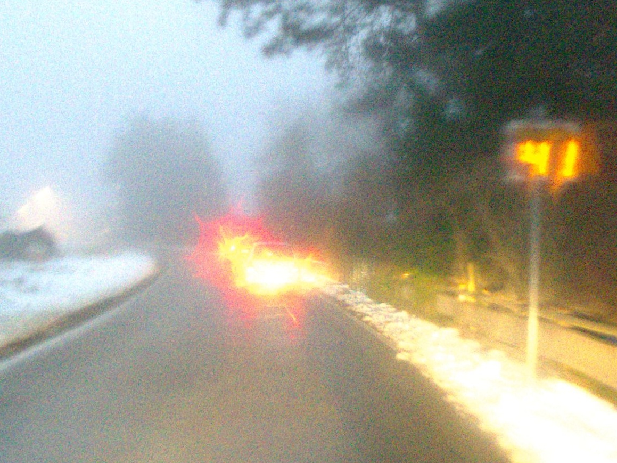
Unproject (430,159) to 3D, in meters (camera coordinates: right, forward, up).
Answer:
(1.81, 12.65, 1.01)

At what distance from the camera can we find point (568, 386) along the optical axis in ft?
27.6

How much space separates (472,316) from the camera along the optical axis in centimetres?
1314

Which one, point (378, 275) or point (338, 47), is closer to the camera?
point (338, 47)

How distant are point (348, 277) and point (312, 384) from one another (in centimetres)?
1797

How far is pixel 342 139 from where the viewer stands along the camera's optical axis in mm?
21545

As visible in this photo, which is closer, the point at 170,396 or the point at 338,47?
the point at 170,396

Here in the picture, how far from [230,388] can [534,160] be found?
381cm

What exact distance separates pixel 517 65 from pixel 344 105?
24.4 ft

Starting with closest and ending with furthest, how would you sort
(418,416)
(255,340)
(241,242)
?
(418,416)
(255,340)
(241,242)

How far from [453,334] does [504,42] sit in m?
4.61

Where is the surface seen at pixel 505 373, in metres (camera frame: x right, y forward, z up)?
(2.21, 9.56, -1.51)

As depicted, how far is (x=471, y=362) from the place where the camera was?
34.4 ft

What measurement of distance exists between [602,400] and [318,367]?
3.81 meters

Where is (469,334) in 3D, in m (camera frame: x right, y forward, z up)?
(2.52, 13.41, -1.54)

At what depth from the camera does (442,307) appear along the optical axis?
15322 millimetres

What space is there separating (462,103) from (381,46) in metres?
6.98

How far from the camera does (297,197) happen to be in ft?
133

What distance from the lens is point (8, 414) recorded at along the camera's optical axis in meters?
7.53

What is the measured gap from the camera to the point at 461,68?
11.4m

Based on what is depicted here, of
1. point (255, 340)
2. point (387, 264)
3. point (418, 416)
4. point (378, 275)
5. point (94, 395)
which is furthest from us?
point (378, 275)

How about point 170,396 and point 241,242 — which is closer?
point 170,396

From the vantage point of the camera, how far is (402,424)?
732cm
